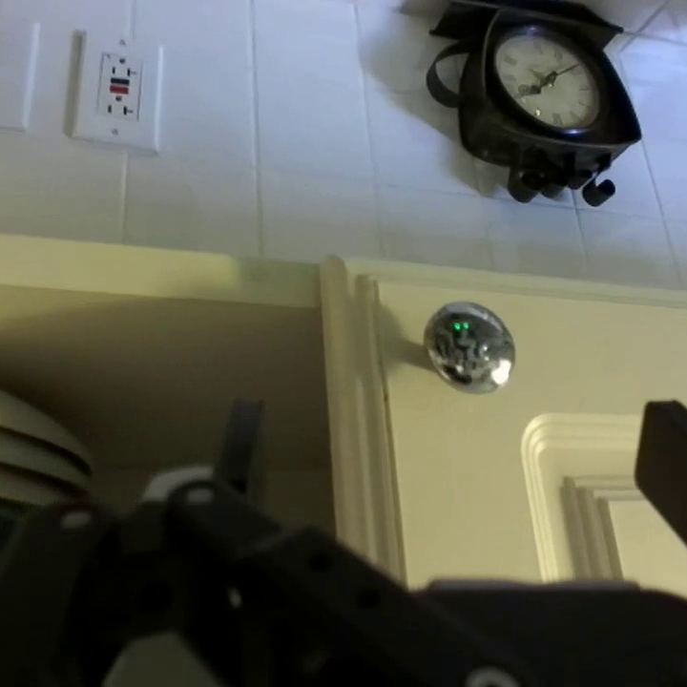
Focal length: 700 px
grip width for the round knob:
2.9 cm
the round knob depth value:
21.7 cm
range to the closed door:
21.0 cm
